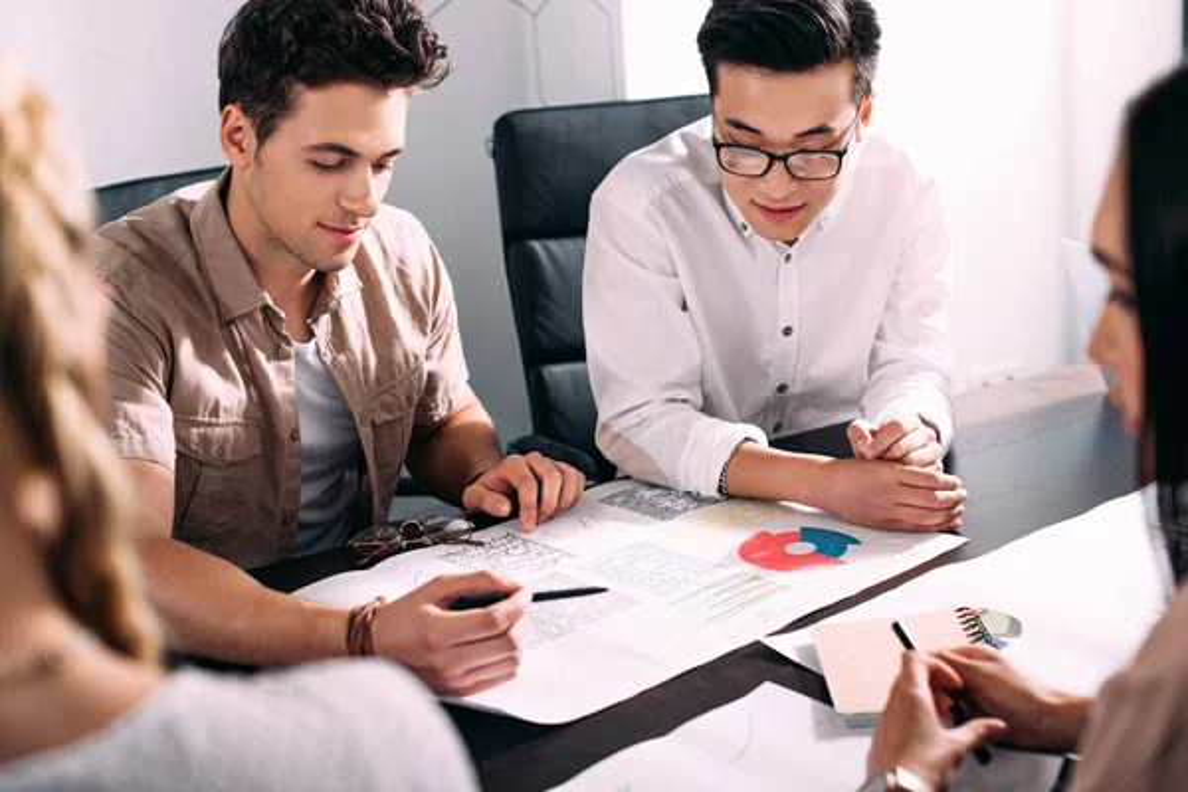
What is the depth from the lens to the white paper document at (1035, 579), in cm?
119.8
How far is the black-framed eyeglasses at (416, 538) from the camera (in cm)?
141.9
